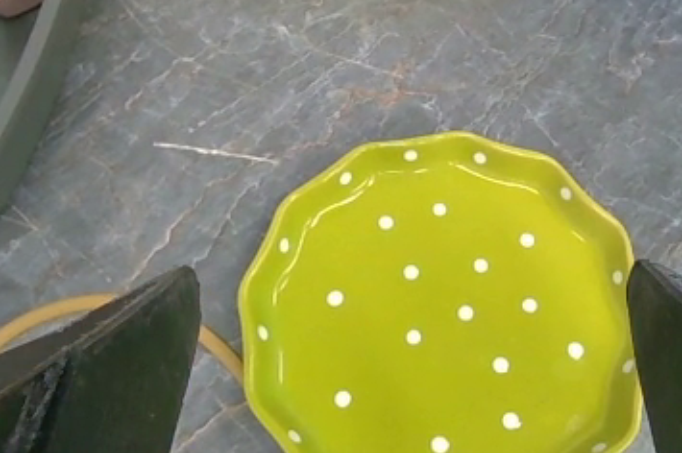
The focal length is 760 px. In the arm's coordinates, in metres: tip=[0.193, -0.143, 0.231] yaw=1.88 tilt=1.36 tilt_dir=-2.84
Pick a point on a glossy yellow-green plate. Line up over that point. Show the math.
Glossy yellow-green plate: at (440, 331)
Spot straight below the gripper: (405, 451)
Error right in the image ≈ 0.017 m
Error up in the image ≈ 0.057 m
Image right, in the arm's axes = (cos(yaw), sin(yaw)) = (cos(1.88), sin(1.88)) = (-0.304, 0.953)
Image up, in the arm's axes = (-sin(yaw), cos(yaw)) = (-0.953, -0.304)
Move = error right × image right + error up × image up = 0.017 × (-0.304, 0.953) + 0.057 × (-0.953, -0.304) = (-0.059, -0.001) m
Target = tip + move = (0.193, -0.143) + (-0.059, -0.001) = (0.134, -0.144) m
Length of the move = √((-0.059)² + (-0.001)²) = 0.059 m
Lined up to begin with (within 0.02 m)? 0.059 ≥ 0.02, so no
